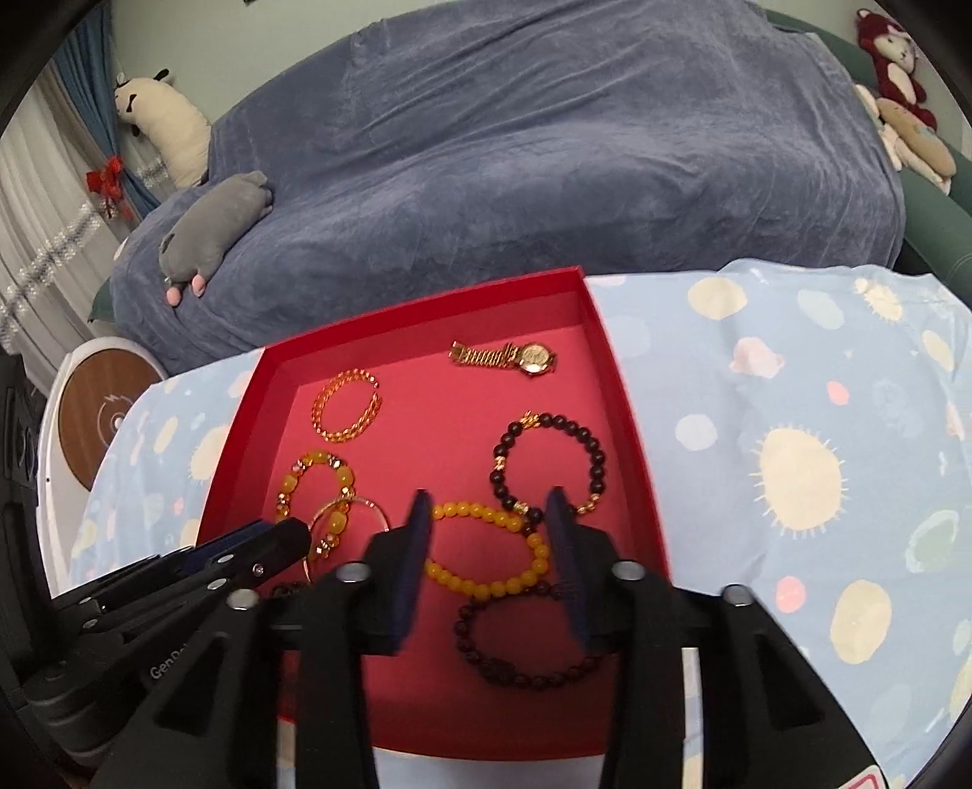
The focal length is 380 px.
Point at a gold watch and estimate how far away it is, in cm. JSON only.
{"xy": [531, 357], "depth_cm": 23.0}
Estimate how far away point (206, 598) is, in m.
0.062
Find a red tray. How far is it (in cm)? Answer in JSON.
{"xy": [440, 423], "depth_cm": 22.9}
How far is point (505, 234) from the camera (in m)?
0.616
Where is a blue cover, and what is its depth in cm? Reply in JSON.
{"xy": [450, 146], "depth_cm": 74.6}
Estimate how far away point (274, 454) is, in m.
0.247
